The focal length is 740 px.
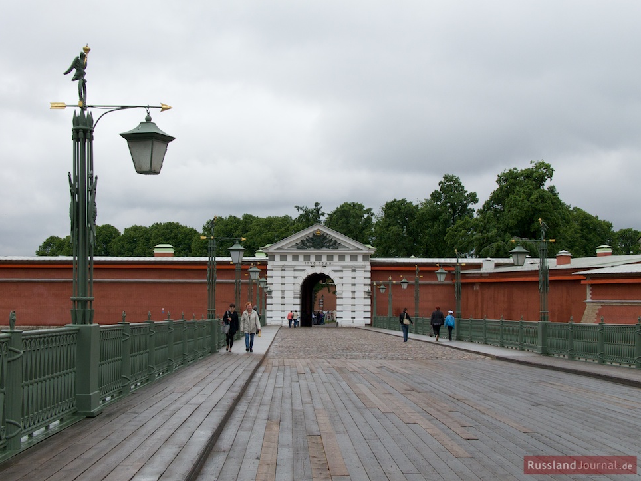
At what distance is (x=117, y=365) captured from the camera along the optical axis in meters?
10.7

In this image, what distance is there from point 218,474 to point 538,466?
3.06m

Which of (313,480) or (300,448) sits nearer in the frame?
(313,480)

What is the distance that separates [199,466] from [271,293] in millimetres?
53828

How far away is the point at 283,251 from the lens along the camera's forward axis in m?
60.8

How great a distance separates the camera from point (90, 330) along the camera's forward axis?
8932mm

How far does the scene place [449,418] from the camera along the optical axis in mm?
10264

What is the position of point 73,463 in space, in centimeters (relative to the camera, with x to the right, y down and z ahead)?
(-213, 192, 640)

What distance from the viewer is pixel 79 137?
9487 mm

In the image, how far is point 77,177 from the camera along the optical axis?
9433 millimetres

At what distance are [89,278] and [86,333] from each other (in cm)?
97

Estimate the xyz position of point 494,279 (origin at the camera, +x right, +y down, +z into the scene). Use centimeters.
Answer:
(1187, 268, 5068)

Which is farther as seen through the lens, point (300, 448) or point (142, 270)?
point (142, 270)

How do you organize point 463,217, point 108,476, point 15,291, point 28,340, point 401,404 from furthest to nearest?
1. point 463,217
2. point 15,291
3. point 401,404
4. point 28,340
5. point 108,476

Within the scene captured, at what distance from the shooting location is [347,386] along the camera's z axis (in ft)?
47.9

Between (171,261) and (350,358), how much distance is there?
3626 cm

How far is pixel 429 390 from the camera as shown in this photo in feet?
45.4

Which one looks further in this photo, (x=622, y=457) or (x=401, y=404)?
(x=401, y=404)

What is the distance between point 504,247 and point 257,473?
56573 millimetres

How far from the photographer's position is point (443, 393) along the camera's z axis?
13.3 meters

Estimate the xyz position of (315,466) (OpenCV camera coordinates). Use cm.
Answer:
(-5, 219, 718)

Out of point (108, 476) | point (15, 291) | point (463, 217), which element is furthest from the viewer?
point (463, 217)

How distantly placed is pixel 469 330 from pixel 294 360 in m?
12.2
